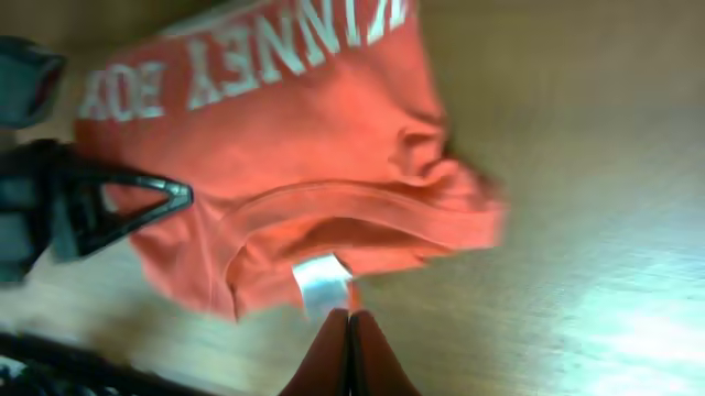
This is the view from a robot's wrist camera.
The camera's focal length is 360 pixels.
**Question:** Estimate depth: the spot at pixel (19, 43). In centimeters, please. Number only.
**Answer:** 19.1

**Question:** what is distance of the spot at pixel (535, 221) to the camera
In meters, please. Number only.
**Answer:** 0.212

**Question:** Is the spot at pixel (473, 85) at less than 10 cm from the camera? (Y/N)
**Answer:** N

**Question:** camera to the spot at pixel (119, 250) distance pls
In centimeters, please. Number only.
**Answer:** 35.1

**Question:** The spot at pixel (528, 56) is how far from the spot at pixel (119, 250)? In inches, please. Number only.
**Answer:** 15.1

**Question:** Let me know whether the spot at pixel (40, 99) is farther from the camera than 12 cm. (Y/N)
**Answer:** Y

